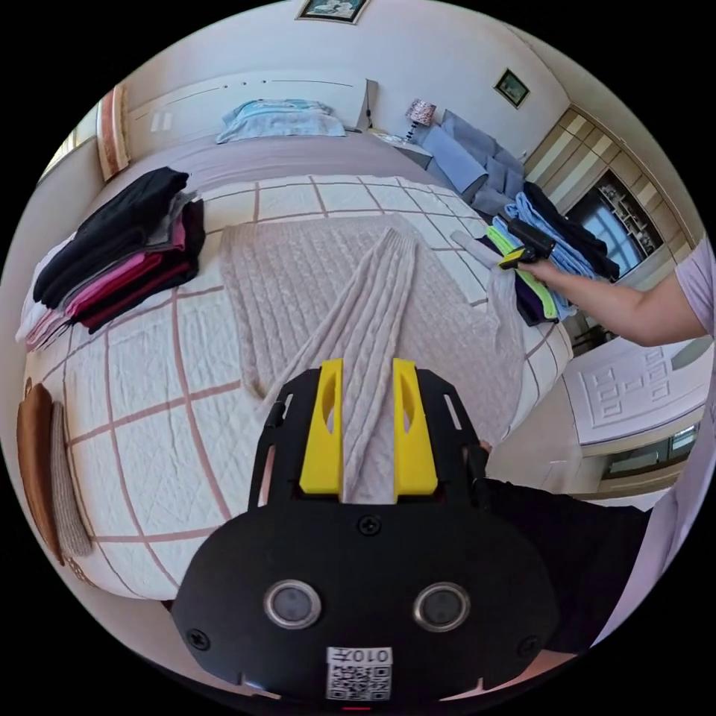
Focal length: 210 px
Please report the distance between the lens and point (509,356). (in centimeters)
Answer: 44.7 centimeters
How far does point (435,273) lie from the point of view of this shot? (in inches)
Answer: 18.8 inches
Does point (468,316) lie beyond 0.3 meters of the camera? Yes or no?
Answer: yes
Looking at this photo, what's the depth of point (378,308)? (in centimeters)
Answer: 38.3 centimeters
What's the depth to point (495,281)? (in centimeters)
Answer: 54.1 centimeters
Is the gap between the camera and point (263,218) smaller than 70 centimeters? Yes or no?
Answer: yes
